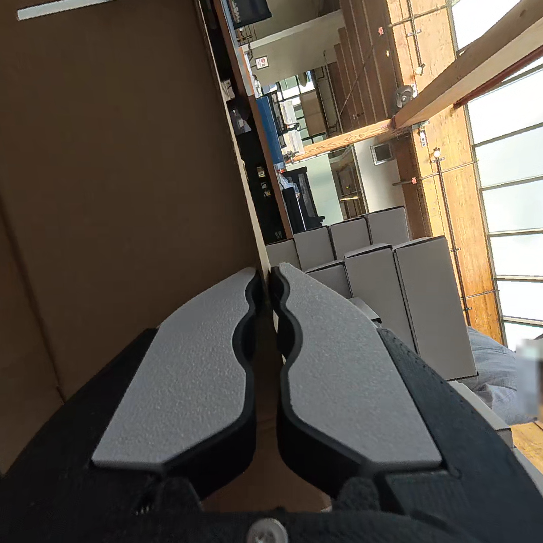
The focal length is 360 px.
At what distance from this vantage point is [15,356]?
5.20 inches

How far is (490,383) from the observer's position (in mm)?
705

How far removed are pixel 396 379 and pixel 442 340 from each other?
0.348 m

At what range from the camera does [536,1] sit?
271.8 centimetres

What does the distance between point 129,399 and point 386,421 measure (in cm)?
5.3

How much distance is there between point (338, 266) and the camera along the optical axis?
0.428m

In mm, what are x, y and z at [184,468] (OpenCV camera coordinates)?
(-16, 36, 62)

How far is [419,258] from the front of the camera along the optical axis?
38.8 centimetres

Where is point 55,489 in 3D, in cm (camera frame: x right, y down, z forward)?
(-3.6, 3.6, 5.7)

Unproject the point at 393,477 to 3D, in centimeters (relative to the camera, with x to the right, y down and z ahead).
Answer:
(2.1, 3.6, 6.0)

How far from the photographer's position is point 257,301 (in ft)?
0.409

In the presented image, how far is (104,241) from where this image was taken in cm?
14.2

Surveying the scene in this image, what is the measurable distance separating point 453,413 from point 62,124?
6.29 inches

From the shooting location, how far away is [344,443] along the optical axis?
65 mm

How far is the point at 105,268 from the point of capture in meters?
0.142

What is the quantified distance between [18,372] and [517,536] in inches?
6.07
